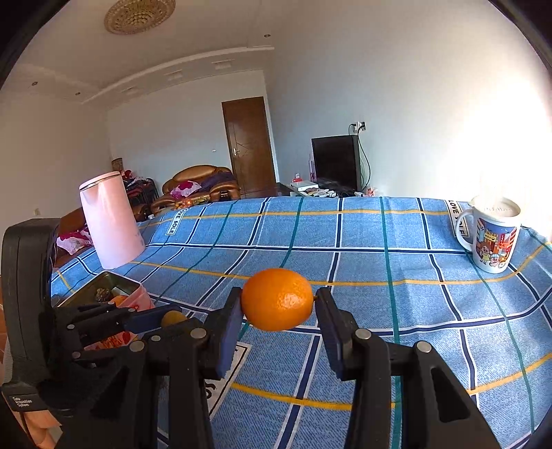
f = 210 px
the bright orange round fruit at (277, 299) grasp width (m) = 0.038
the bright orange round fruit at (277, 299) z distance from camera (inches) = 4.0
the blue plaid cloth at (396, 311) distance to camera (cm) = 19.1
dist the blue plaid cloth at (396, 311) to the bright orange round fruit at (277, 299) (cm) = 16.3
